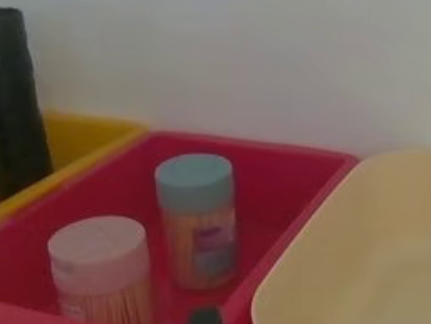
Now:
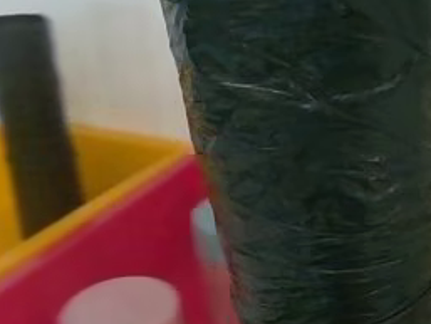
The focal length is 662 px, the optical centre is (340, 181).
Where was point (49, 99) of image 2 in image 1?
[23, 82]
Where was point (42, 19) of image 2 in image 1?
[16, 11]
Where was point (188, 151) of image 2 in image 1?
[147, 128]
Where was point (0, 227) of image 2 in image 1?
out of view
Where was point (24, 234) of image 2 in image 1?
out of view
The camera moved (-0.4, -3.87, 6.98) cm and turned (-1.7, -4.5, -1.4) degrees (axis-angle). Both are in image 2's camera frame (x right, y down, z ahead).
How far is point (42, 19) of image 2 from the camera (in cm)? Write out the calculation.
Match in image 1: (16, 11)
Lens distortion: small
With the camera's turn undone = (16, 11) rotated by (1.7, 4.5, 1.4) degrees = (80, -11)
Shift in x = 80 - 42 = 38 px
Pixels from centre = 80 - 340 = -260 px
Depth = (focal length · move right - pixels from centre · move ahead) / shift = (662 · (-0.4) - (-260) · 6.98) / 38 = (-264.8 - (-1814.8)) / 38 = 1550 / 38 = 40.8 cm
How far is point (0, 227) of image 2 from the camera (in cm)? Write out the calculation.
Match in image 1: out of view, so can't triangulate
Depth ≈ 49.7 cm
